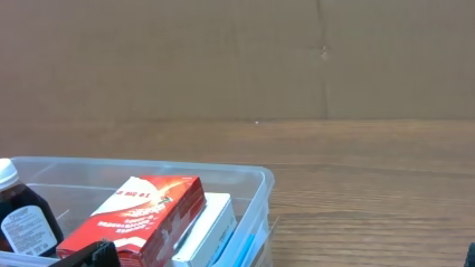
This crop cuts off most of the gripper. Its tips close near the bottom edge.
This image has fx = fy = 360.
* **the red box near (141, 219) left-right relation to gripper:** Left
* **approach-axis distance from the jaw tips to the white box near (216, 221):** 16.9 centimeters
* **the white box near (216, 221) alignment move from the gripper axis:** Left by 5.9 centimeters and down by 12.3 centimeters
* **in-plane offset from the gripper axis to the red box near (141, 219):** Left by 10.6 centimeters and down by 9.8 centimeters
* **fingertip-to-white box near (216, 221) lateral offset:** Left by 5.9 centimeters
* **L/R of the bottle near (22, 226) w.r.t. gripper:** Left
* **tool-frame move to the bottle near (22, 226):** Left by 26.3 centimeters, down by 16.5 centimeters and forward by 21.1 centimeters
